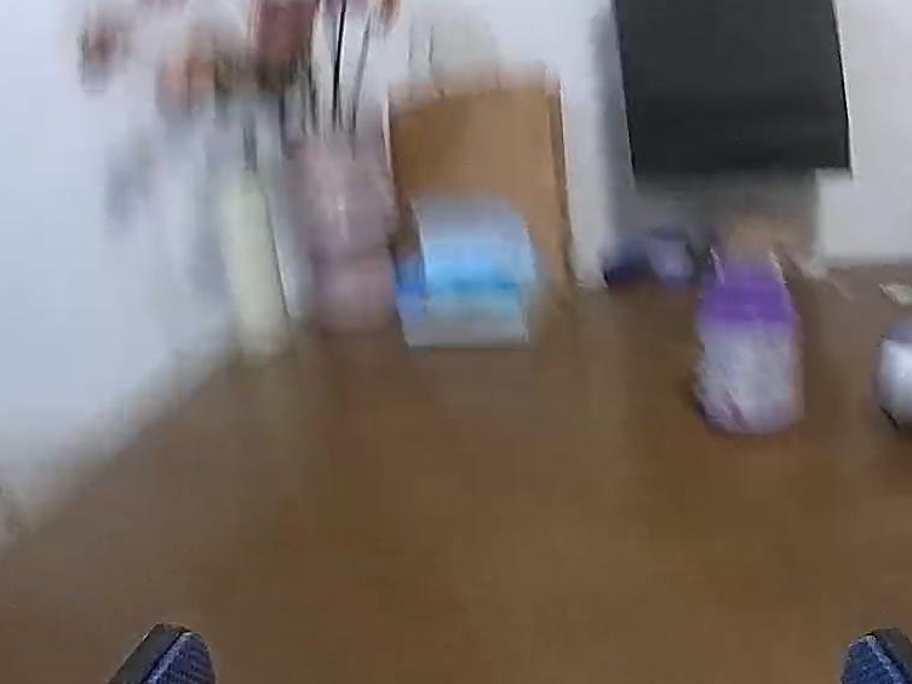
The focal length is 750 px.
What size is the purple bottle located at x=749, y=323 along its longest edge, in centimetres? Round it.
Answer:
It's about 11 centimetres long.
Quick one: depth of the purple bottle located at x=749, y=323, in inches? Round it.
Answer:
Depth: 17 inches.
